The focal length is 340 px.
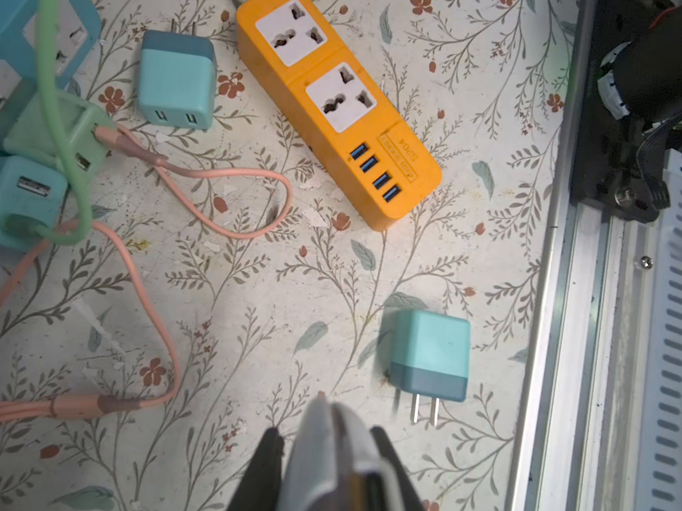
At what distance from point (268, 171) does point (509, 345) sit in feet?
0.65

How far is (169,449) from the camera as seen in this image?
19.1 centimetres

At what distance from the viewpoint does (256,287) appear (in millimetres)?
214

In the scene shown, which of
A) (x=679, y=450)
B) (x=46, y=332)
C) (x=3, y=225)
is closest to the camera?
(x=3, y=225)

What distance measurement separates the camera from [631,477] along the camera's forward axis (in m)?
0.25

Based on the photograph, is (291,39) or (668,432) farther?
(668,432)

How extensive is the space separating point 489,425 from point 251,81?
10.63 inches

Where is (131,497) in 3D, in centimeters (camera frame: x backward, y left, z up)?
(-18.4, 11.5, -12.4)

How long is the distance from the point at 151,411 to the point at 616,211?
349 mm

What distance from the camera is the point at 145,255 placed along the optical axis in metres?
0.20

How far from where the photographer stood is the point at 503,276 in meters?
0.25

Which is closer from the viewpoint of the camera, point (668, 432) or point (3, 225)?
point (3, 225)

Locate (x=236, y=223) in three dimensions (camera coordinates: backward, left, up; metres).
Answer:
(-0.217, 0.068, 0.019)

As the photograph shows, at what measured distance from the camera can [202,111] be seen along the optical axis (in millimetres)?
201

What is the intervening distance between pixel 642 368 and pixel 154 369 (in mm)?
337

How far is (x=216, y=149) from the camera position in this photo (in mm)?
221

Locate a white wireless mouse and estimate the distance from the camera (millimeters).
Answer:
(318, 479), 69 millimeters

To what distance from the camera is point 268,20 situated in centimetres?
20.8
